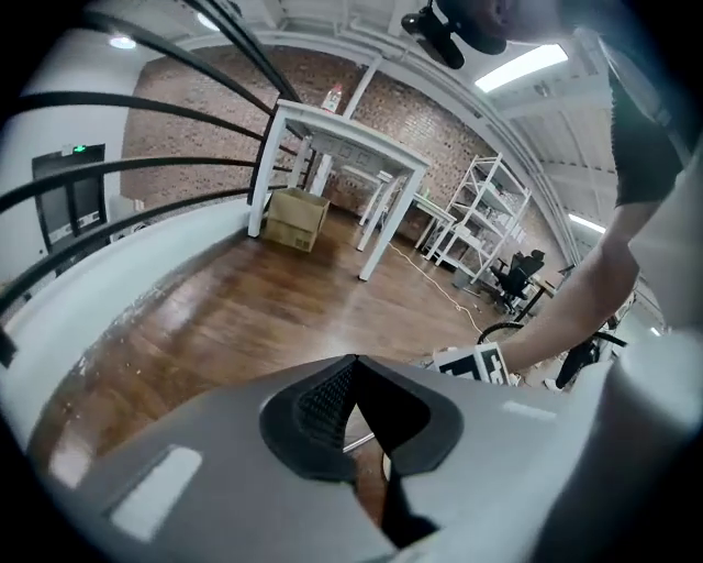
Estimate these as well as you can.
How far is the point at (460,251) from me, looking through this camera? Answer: 9.5 ft.
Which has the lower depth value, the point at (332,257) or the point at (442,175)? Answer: The point at (332,257).
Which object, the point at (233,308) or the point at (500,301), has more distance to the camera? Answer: The point at (500,301).
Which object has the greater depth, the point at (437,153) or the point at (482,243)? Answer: The point at (482,243).
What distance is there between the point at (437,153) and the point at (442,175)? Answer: 1.1 ft.
